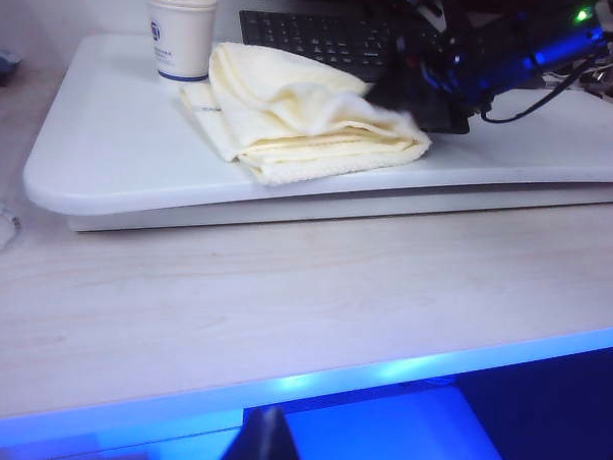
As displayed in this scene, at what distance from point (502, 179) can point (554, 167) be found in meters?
0.059

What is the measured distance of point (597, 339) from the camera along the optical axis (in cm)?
35.1

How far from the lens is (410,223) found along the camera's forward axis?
0.439 m

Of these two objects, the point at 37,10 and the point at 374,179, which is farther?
the point at 37,10

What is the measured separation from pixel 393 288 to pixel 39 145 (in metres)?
0.295

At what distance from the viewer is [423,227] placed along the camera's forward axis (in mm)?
437

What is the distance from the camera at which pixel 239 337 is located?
0.979 ft

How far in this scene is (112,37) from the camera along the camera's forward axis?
634 millimetres

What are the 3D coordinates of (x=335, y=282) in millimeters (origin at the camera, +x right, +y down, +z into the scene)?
(23, 40, 355)

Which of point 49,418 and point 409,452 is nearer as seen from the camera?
point 49,418

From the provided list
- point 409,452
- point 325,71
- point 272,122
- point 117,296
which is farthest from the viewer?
point 409,452

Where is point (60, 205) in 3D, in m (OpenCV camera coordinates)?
(-0.165, -0.017, 0.315)

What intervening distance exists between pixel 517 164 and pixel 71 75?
464 mm

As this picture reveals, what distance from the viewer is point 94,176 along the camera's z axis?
33.5 centimetres

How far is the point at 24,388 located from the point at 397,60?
0.350m

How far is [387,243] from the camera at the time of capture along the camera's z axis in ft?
1.335

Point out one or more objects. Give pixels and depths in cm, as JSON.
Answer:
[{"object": "tabletop", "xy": [112, 161], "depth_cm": 35.6}]

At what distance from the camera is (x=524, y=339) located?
12.95 inches
